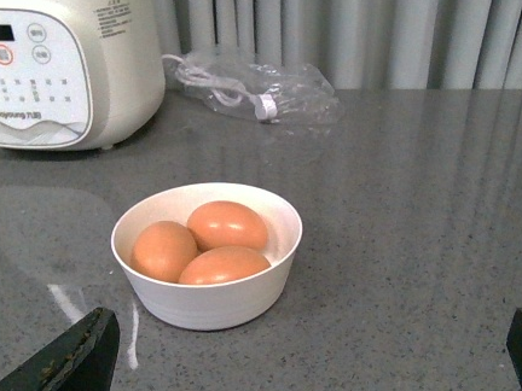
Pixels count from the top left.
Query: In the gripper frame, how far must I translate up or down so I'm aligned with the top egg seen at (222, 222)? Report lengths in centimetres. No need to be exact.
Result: Down: 9 cm.
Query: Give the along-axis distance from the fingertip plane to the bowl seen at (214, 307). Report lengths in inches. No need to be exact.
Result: 5 in.
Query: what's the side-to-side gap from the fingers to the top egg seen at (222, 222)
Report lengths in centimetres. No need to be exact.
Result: Left: 4 cm.
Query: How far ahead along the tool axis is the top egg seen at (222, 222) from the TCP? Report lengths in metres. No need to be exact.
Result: 0.19 m.
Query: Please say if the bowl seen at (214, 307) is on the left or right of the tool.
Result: Left.
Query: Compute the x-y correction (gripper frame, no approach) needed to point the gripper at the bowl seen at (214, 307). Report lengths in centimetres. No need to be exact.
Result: Left: 4 cm / down: 11 cm.
